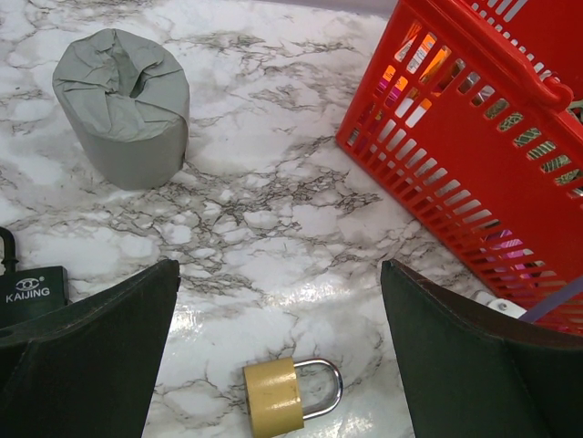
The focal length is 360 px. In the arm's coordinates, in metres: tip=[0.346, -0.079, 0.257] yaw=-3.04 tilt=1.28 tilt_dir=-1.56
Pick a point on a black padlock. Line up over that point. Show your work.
Black padlock: at (32, 294)
Going straight down, the gripper lands at: (220, 329)
Offset right in the picture ≈ -0.164 m
Offset up in the picture ≈ 0.022 m
Picture right, in the arm's axes = (cos(yaw), sin(yaw)) = (cos(-3.04), sin(-3.04)) = (-0.995, -0.101)
Picture up, in the arm's axes = (-sin(yaw), cos(yaw)) = (0.101, -0.995)
Move = offset right × picture right + offset up × picture up = -0.164 × (-0.995, -0.101) + 0.022 × (0.101, -0.995) = (0.165, -0.005) m
Target = tip + move = (0.346, -0.079) + (0.165, -0.005) = (0.511, -0.084) m
Length of the move = √(0.165² + (-0.005)²) = 0.165 m
Lined up already (within 0.02 m)? 0.165 ≥ 0.02, so no
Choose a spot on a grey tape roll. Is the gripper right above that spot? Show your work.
Grey tape roll: at (123, 106)
Going straight down, the gripper lands at: (220, 329)
Offset right in the picture ≈ -0.101 m
Offset up in the picture ≈ 0.158 m
Picture right, in the arm's axes = (cos(yaw), sin(yaw)) = (cos(-3.04), sin(-3.04)) = (-0.995, -0.101)
Picture up, in the arm's axes = (-sin(yaw), cos(yaw)) = (0.101, -0.995)
Move = offset right × picture right + offset up × picture up = -0.101 × (-0.995, -0.101) + 0.158 × (0.101, -0.995) = (0.116, -0.147) m
Target = tip + move = (0.346, -0.079) + (0.116, -0.147) = (0.462, -0.226) m
Length of the move = √(0.116² + (-0.147)²) = 0.187 m
Lined up (within 0.02 m)? 0.187 ≥ 0.02, so no
